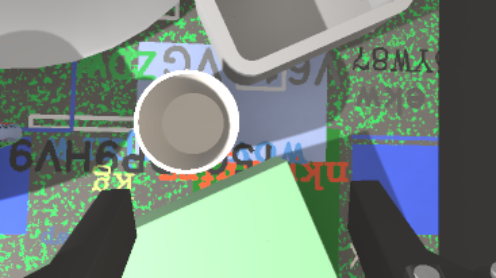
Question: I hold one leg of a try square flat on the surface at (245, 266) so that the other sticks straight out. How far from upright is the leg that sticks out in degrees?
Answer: 0

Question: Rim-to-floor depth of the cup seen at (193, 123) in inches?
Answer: 2.1

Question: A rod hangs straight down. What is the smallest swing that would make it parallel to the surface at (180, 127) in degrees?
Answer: 90

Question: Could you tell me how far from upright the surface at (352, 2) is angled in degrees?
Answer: 90

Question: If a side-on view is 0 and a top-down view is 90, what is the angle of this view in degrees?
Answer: 86

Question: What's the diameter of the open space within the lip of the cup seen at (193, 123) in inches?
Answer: 1.9

